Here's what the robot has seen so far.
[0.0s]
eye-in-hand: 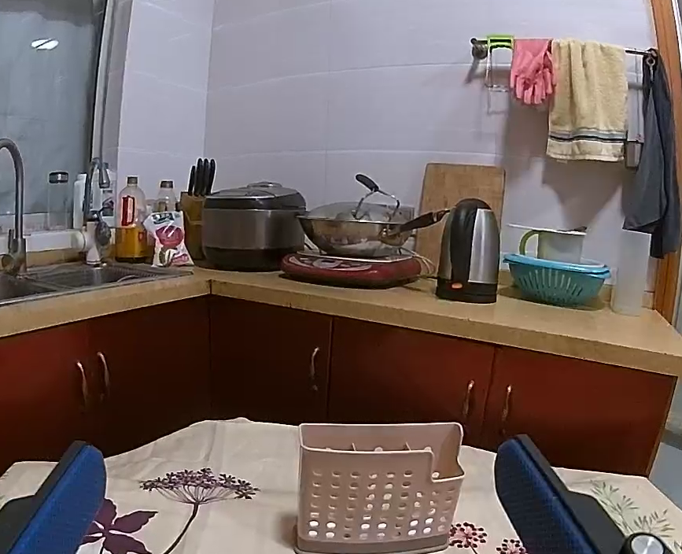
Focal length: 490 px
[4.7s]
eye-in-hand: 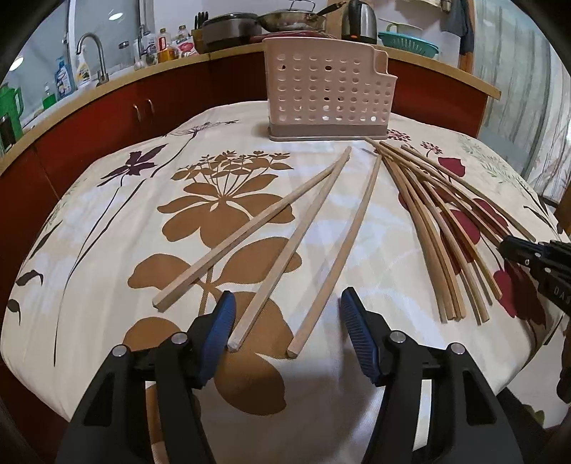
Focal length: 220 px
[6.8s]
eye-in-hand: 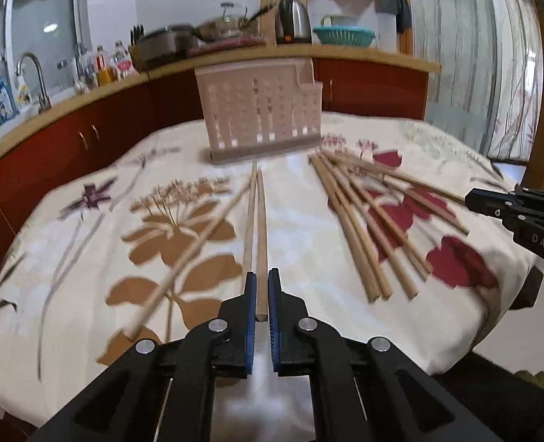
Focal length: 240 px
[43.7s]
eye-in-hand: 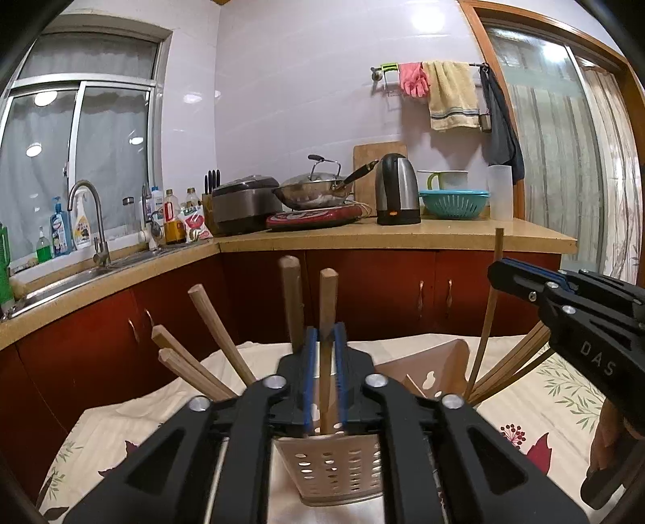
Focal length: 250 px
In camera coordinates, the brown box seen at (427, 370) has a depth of 21.2 centimeters.
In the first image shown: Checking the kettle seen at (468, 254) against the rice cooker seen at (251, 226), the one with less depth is the kettle.
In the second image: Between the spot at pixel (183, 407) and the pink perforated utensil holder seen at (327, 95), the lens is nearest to the spot at pixel (183, 407).
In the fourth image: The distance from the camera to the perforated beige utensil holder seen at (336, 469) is 15.1 centimeters.
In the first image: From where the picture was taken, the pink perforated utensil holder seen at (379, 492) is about 47.4 centimeters away.
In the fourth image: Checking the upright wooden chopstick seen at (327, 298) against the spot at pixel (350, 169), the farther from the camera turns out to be the spot at pixel (350, 169).
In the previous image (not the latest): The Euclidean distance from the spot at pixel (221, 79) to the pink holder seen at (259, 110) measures 7.1 centimeters.
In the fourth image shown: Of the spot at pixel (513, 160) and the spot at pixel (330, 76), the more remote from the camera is the spot at pixel (330, 76).
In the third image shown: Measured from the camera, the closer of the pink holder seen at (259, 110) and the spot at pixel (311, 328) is the spot at pixel (311, 328).
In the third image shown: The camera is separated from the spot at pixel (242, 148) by 33.8 centimeters.
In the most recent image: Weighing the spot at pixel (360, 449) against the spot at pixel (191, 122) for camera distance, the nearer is the spot at pixel (360, 449).
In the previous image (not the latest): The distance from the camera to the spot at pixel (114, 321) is 15.1 centimeters.
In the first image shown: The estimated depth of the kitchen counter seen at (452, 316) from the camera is 93.1 centimeters.
